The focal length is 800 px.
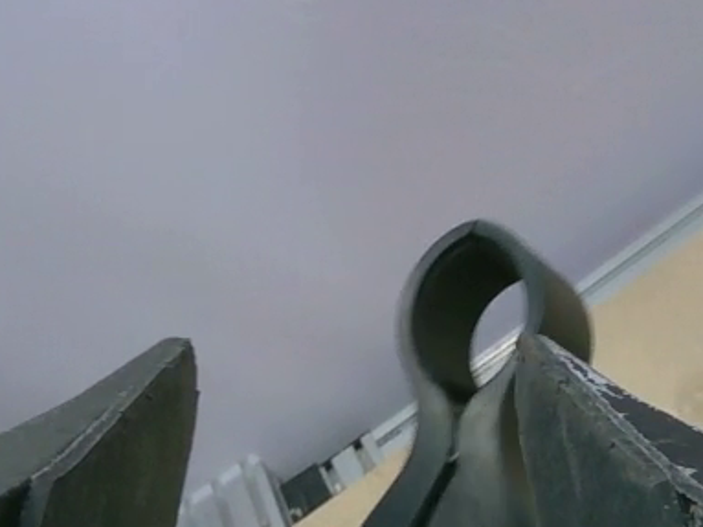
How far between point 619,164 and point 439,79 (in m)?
0.18

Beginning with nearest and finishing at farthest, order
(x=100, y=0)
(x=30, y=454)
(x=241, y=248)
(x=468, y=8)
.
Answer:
(x=30, y=454), (x=100, y=0), (x=468, y=8), (x=241, y=248)

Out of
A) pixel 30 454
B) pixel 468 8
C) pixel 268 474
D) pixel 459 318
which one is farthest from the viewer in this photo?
pixel 268 474

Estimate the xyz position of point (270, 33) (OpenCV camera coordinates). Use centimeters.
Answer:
(-4.9, -13.9, 48.2)

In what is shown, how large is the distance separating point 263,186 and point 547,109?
21.6 cm

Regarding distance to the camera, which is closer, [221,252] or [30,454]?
[30,454]

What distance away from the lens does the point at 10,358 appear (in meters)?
0.54

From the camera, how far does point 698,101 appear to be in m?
0.62

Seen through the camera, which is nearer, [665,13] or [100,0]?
[100,0]

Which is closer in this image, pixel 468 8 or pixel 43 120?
pixel 43 120

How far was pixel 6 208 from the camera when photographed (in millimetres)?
484

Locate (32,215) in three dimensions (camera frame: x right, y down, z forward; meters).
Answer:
(-0.197, -0.030, 0.492)

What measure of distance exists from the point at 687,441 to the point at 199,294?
0.49m

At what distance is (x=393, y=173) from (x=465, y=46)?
0.325 ft

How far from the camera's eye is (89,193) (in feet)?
1.63

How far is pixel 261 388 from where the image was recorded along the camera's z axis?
62.8 cm

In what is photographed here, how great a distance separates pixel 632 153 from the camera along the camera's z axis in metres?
0.63

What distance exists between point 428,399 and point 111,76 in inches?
13.04

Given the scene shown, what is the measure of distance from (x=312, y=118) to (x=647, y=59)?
258 millimetres

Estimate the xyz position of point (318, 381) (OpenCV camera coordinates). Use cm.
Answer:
(-2.7, 9.4, 64.3)

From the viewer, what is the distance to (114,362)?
57.0 centimetres

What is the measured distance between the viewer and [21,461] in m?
0.09

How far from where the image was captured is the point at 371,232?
584 millimetres
